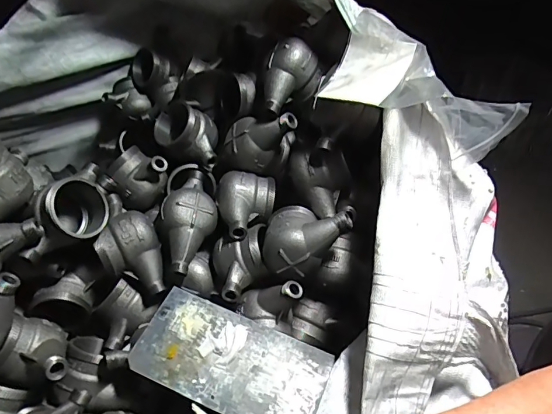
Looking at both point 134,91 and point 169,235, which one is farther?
point 134,91

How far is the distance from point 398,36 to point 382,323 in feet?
1.14

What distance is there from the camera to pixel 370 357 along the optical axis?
0.48 m

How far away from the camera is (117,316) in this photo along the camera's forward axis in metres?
0.61

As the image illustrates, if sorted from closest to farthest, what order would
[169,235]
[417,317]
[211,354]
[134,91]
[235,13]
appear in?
[417,317], [211,354], [169,235], [235,13], [134,91]

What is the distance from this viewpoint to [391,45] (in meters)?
0.54

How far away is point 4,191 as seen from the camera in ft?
1.63

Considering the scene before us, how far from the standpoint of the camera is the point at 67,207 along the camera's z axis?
59.2 centimetres

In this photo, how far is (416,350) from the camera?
0.49m

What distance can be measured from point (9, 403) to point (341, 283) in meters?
0.44

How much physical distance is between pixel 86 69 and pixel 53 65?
0.184 feet

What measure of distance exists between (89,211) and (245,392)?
31.9 cm

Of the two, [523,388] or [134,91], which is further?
[134,91]

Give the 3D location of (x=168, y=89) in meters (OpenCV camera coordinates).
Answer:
(-0.204, -0.224, 0.832)

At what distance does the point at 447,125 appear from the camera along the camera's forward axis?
50.7cm

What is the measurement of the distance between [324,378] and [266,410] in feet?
0.27

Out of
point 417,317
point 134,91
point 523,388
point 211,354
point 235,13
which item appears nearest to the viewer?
point 523,388

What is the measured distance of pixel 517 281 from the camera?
1424 millimetres

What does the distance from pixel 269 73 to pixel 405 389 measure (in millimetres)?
448

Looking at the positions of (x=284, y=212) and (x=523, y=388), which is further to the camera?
(x=284, y=212)

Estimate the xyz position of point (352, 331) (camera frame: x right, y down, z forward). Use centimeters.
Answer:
(11.6, 18.8, 65.9)

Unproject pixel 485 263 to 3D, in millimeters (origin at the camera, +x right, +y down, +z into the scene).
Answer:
(301, 81, 623)

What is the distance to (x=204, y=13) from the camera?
2.478 feet
